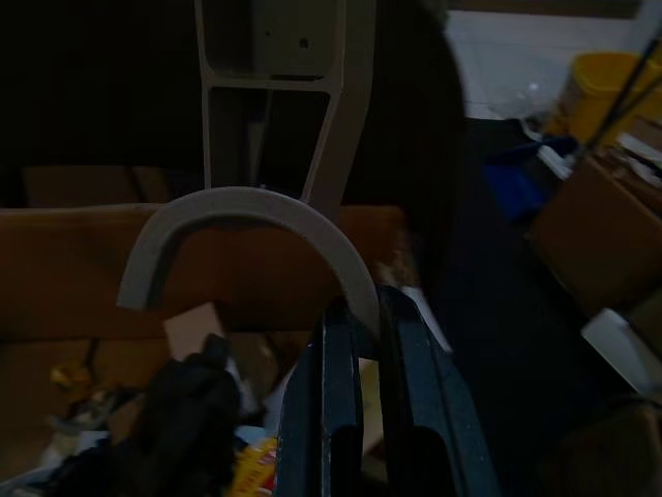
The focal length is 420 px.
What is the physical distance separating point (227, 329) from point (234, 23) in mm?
352

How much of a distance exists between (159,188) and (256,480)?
0.831 feet

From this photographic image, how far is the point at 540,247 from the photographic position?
100.5 centimetres

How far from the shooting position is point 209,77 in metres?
0.120

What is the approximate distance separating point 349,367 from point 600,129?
1263 mm

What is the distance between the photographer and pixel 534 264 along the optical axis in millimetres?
1054

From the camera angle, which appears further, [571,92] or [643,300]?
[571,92]

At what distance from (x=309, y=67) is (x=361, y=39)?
17 mm

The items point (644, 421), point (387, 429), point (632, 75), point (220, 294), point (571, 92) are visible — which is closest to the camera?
point (387, 429)

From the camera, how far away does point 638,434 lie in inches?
18.22

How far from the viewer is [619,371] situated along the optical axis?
798mm

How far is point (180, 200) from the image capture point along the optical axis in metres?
0.096

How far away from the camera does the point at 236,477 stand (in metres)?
0.290

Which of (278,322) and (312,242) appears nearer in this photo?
(312,242)

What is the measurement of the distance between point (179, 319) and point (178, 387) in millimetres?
134

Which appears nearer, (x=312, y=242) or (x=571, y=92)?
(x=312, y=242)

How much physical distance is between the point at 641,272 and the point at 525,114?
858 mm

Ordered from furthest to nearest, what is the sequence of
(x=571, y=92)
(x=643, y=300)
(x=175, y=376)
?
(x=571, y=92) → (x=643, y=300) → (x=175, y=376)

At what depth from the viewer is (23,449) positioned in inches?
14.45

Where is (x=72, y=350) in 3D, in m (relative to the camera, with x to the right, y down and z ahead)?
(-0.265, 0.111, 0.431)

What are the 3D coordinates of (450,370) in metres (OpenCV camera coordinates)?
(0.022, 0.024, 0.078)

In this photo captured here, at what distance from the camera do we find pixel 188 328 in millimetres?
388

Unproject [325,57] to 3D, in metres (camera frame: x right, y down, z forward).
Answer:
(-0.002, -0.051, 0.115)
